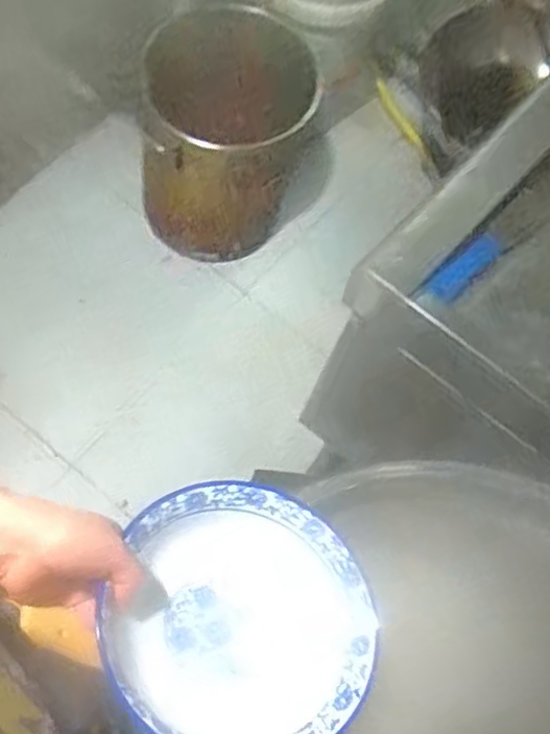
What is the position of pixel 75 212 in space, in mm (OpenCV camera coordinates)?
(-487, -349, 1743)

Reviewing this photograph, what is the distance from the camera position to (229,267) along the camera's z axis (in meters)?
1.771

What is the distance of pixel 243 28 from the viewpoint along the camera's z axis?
1.651 meters

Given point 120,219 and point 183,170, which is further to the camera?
point 120,219

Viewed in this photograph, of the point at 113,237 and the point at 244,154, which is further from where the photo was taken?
the point at 113,237

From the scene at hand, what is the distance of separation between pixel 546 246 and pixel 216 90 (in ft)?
3.186

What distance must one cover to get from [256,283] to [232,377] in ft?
0.773

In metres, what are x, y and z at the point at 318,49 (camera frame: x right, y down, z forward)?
(0.063, -0.605, 1.665)

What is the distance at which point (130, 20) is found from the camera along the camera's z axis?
5.673 feet

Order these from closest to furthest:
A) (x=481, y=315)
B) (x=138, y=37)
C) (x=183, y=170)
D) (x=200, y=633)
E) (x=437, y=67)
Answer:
(x=200, y=633) → (x=481, y=315) → (x=183, y=170) → (x=138, y=37) → (x=437, y=67)

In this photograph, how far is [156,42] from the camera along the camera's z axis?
1.723 m

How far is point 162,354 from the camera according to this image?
1.716 metres

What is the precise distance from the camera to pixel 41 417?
1629 millimetres

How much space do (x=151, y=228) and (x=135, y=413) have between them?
433 mm

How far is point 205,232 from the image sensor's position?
1745 mm

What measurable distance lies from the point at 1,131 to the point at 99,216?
29.8cm

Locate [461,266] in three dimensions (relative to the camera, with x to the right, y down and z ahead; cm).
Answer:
(20.3, -9.8, 90.1)

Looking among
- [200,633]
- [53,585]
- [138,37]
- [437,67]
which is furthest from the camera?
[437,67]

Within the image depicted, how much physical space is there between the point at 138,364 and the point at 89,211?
375mm

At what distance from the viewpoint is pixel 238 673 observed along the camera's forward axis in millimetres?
508

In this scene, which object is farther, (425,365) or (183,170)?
(183,170)

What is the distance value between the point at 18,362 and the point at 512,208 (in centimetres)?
115.0

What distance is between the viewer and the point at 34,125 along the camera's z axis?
1.796 metres
